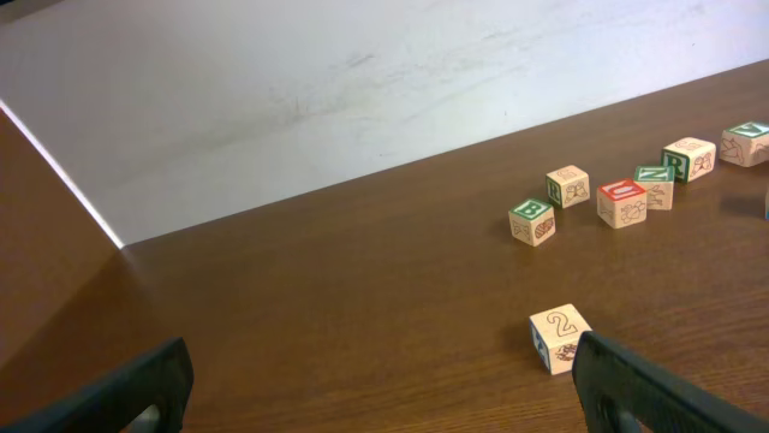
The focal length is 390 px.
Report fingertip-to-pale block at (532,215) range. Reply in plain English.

The pale block at (532,215) is located 30cm from the end effector's fingertips.

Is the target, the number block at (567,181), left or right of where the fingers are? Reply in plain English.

Relative to the gripper, the number block at (567,181) is on the right.

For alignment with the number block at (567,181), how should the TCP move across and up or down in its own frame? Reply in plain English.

To line the gripper up with the number block at (567,181) in its own frame, it should move 18cm to the right and 7cm down.

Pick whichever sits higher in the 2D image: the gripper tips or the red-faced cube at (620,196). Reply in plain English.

The red-faced cube at (620,196) is higher in the 2D image.

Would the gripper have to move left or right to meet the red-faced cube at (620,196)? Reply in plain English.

Relative to the end effector, the red-faced cube at (620,196) falls on the right.

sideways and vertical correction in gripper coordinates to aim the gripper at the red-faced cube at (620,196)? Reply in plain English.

The sideways and vertical offset from the gripper's axis to the red-faced cube at (620,196) is 21cm to the right and 6cm down.

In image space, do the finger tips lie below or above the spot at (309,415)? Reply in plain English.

In the photo, the finger tips are above the spot at (309,415).

